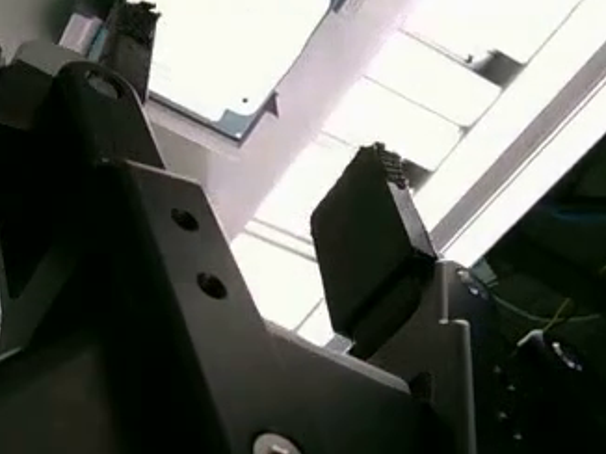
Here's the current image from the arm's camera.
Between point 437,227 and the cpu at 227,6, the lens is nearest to the cpu at 227,6.
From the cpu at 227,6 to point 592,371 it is 10.8 centimetres.
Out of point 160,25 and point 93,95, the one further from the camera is point 160,25.
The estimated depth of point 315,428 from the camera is 7.5 centimetres.
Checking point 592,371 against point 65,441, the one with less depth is point 65,441.
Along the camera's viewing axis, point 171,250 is 8.5 centimetres out.
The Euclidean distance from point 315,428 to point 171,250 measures 2.6 centimetres.
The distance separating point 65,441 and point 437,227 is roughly 19.6 centimetres.
